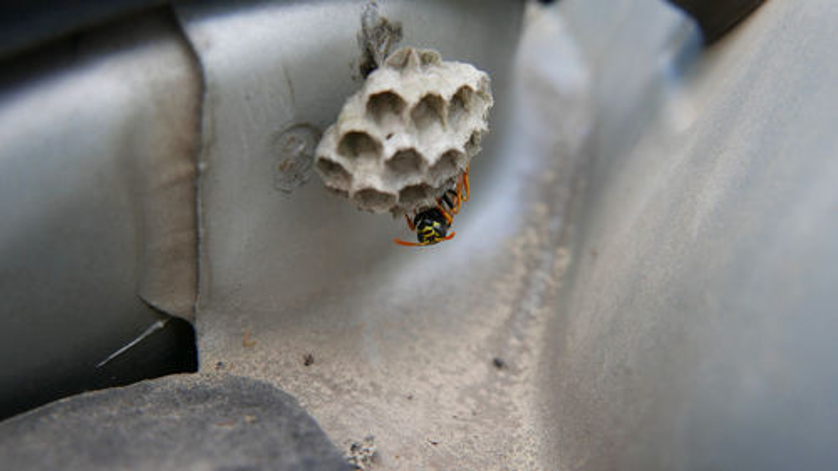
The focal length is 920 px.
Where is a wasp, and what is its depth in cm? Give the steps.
Position in the image: (438, 215)
Endpoints: (411, 245), (468, 170)
Apparent size = sqrt((468 - 411)**2 + (245 - 170)**2) = 94 px
Real size ~ 1.1 cm
Distance = focal length * real size / apparent size = 920 * 1.1 / 94 = 10.8 cm
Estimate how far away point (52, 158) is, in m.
0.088
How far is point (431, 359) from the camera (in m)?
0.115
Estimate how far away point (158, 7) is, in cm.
9.1
